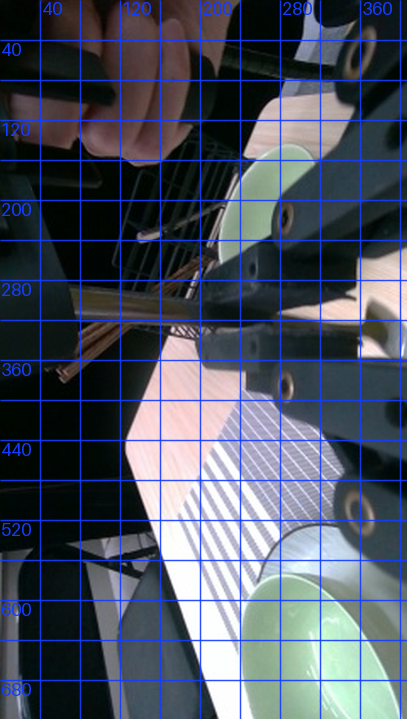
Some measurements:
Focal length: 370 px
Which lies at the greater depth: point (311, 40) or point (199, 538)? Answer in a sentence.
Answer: Point (311, 40) is deeper.
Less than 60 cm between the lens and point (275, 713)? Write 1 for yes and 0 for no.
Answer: 1
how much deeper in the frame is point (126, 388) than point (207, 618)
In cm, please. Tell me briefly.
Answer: Looks like 98.1 cm.
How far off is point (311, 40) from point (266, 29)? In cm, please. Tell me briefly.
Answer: Roughly 19.8 cm in a straight line.
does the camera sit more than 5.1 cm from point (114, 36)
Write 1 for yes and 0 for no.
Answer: 1
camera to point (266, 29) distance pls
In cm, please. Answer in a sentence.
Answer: Point (266, 29) sits about 120.9 cm away.
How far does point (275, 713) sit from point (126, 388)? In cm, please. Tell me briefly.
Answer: Roughly 120.0 cm.
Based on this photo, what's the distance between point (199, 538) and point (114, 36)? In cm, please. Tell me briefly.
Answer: About 46.6 cm, straight-line.
